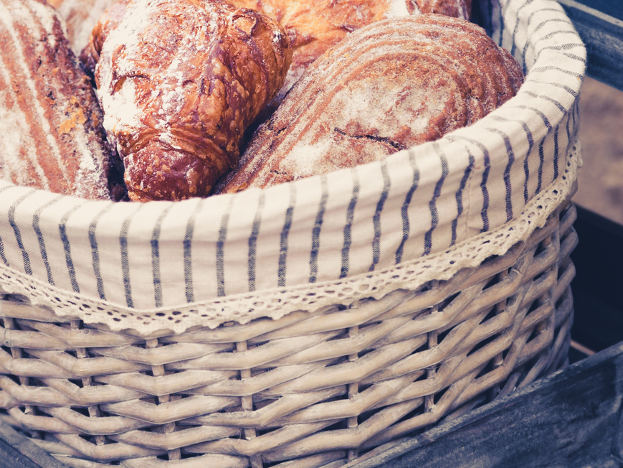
the lace trim on liner near <221, 306> observed depth - 60.8 cm.
closer to viewer point <135, 227> vs the dark crusted bread near <380, 98> - Point <135, 227>.
camera-to-striped fabric liner near <236, 228> distance - 58.8 cm.
range to the wicker basket near <236, 283> - 60.4 cm.
